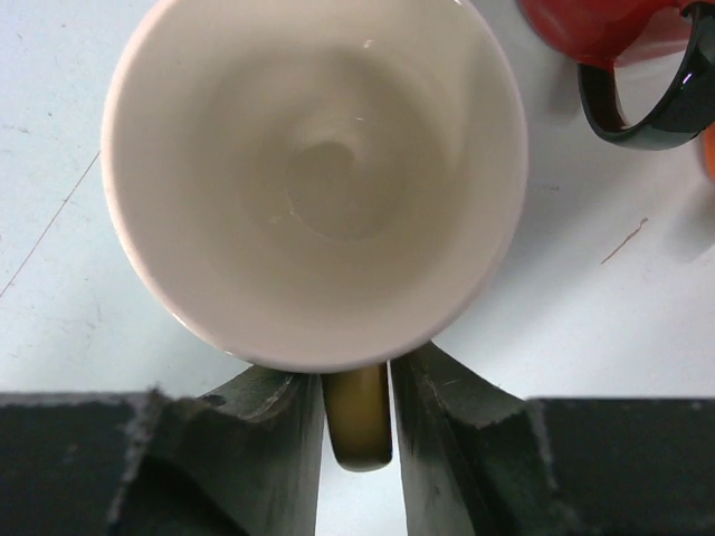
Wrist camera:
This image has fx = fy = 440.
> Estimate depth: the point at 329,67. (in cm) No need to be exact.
12 cm
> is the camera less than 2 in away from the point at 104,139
no
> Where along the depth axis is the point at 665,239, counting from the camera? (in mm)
179 mm
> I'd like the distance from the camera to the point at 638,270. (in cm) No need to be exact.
18 cm
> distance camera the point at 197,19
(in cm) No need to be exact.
9 cm
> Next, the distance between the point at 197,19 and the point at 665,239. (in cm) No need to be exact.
19 cm
